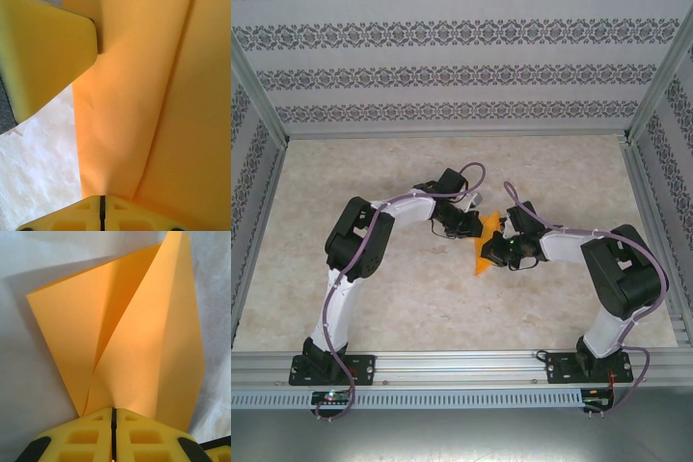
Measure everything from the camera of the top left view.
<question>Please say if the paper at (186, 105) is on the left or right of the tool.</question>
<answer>right</answer>
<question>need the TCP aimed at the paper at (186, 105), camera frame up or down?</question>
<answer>up</answer>
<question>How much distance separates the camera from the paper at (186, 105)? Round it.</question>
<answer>6 cm</answer>
